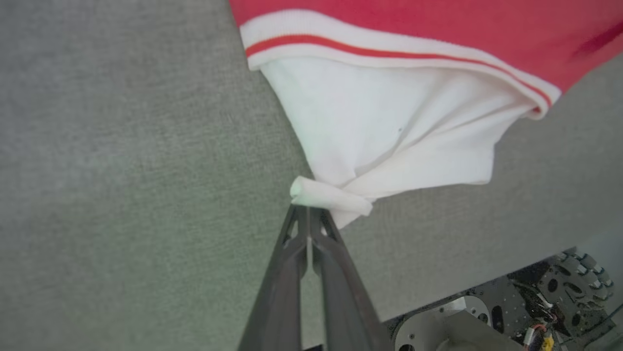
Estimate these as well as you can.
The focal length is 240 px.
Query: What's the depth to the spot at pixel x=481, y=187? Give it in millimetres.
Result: 134 mm
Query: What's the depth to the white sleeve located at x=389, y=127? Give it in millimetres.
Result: 120 mm
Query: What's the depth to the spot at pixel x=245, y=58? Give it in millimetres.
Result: 112 mm
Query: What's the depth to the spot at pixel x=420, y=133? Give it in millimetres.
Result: 120 mm
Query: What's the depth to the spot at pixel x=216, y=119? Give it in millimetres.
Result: 113 mm
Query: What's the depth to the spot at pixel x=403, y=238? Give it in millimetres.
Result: 131 mm
